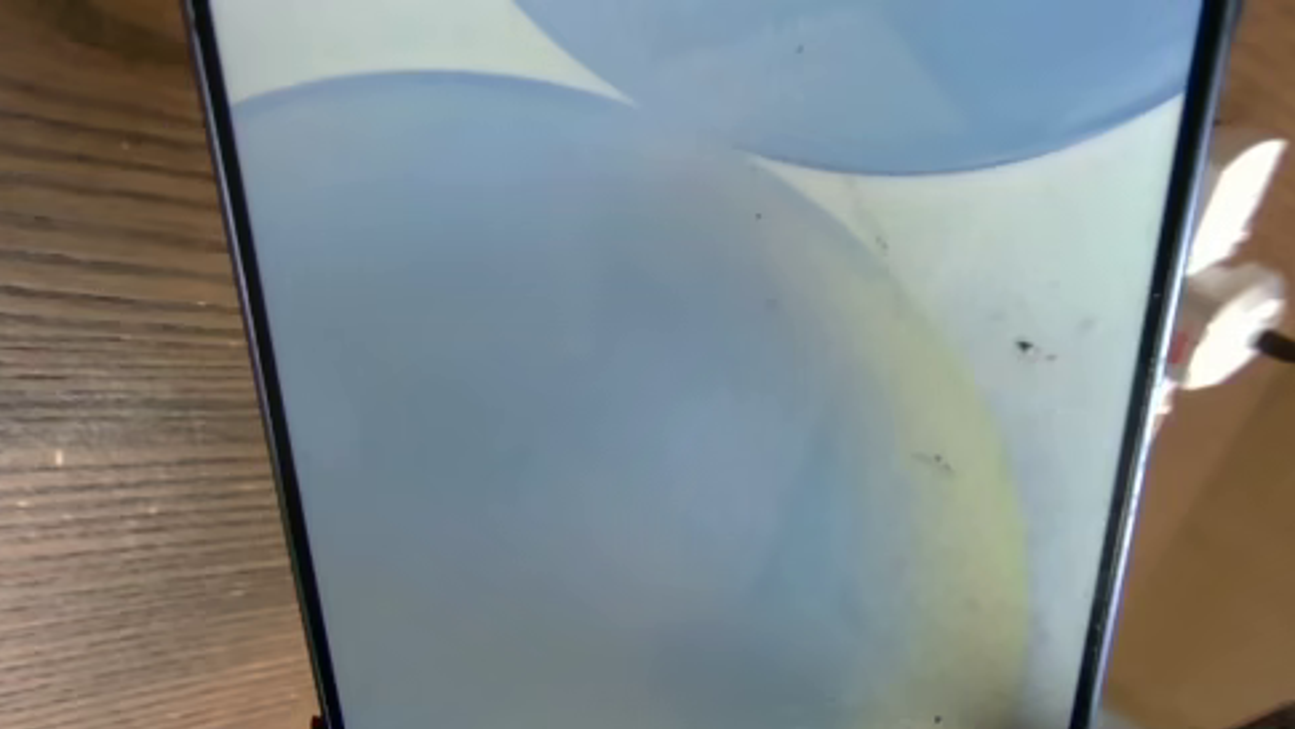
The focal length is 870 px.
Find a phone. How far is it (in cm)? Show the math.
Position in the image: (708, 265)
Opposite edges: (279, 480), (1136, 480)
Size in pixels = 1136 - 279 = 857 px
True size: about 7.4 cm
Distance = focal length * true size / size in pixels = 870 * 7.4 / 857 = 7.5 cm
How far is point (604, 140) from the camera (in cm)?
6.5
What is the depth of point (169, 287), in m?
0.147
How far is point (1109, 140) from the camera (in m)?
0.065
